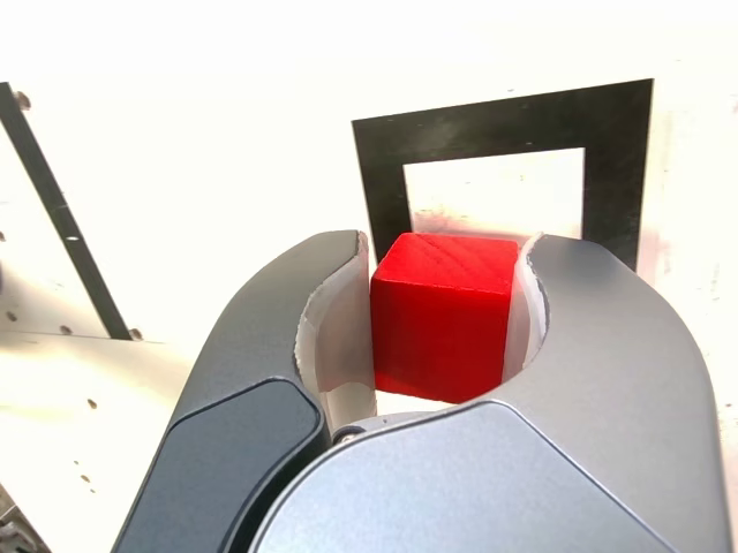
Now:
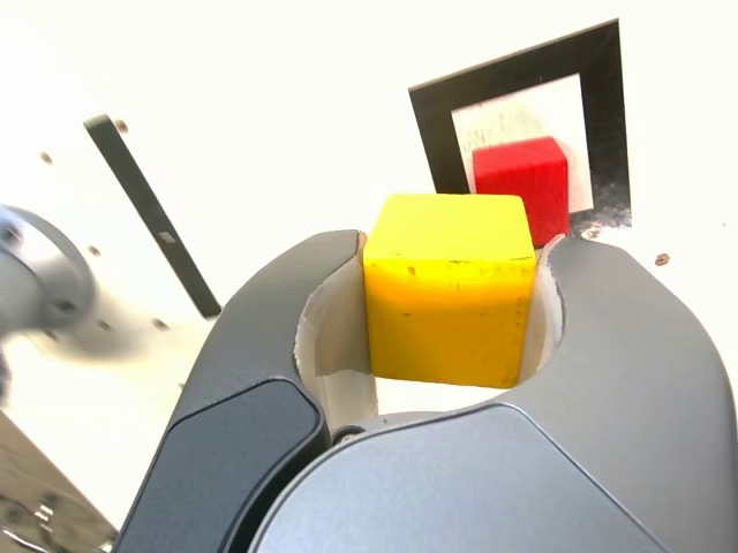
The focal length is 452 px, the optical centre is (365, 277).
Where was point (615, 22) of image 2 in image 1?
[647, 83]
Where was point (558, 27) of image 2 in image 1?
[564, 76]
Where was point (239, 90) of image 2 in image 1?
[151, 85]
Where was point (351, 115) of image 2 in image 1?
[280, 143]
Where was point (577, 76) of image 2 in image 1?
[581, 151]
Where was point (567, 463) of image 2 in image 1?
on the gripper
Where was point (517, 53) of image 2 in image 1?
[501, 103]
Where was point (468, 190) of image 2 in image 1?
hidden
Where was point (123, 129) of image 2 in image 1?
[26, 105]
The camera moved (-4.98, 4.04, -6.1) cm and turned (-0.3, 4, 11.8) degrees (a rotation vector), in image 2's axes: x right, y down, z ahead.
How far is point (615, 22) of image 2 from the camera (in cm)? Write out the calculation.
Match in image 1: (647, 83)
Lens distortion: small
Without the rotation = (647, 83) rotated by (0.3, -4, -11.8) degrees = (562, 39)
Shift in x = 562 - 615 = -53 px
Pixels from centre = 562 - 365 = 197 px
Depth = (focal length × move right - pixels from centre × move ahead) / shift = (452 × (-4.98) - 197 × (-6.1)) / (-53) = (-2250.96 - (-1201.7)) / (-53) = -1049.26 / (-53) = 19.8 cm
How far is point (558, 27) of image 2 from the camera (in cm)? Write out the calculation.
Match in image 1: (564, 76)
Lens distortion: small
Without the rotation = (564, 76) rotated by (0.3, -4, -11.8) degrees = (484, 46)
Shift in x = 484 - 558 = -74 px
Pixels from centre = 484 - 365 = 119 px
Depth = (focal length × move right - pixels from centre × move ahead) / shift = (452 × (-4.98) - 119 × (-6.1)) / (-74) = (-2250.96 - (-725.9)) / (-74) = -1525.06 / (-74) = 20.6 cm
